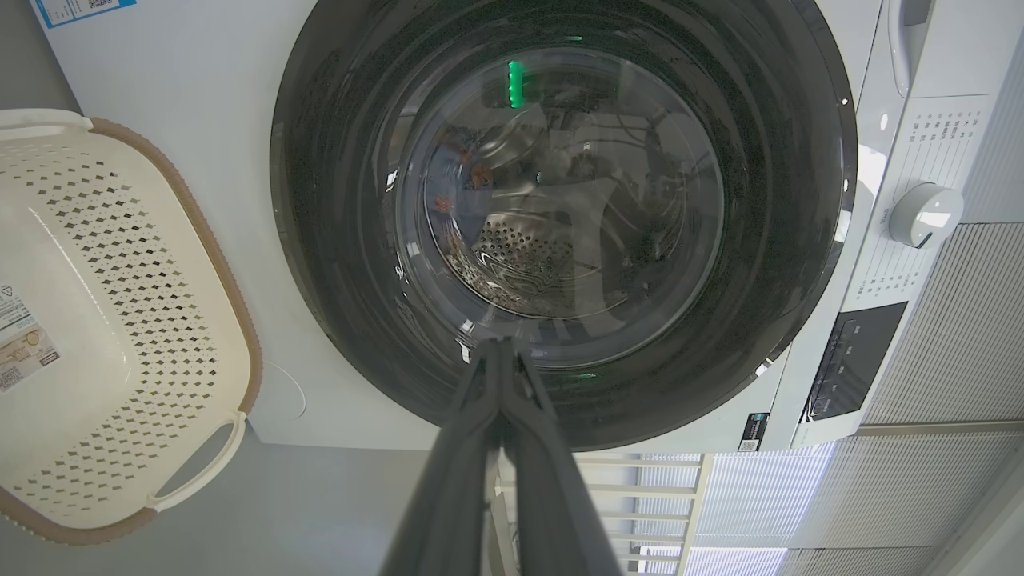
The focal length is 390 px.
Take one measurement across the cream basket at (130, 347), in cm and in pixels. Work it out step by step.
True span ~ 30.2 cm
Opposite edges: (130, 131), (130, 530)
Span in the image = 530 - 131 = 399 px
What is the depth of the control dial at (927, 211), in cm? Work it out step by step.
True span ~ 4.9 cm
Opposite edges: (913, 246), (938, 185)
Span in the image = sqrt((938 - 913)**2 + (246 - 185)**2) = 66 px
Distance from the camera = focal length * true span / span in the image = 390 * 4.9 / 66 = 29.0 cm
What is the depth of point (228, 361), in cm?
40.1
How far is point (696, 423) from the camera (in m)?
0.43
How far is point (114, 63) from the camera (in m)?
0.32
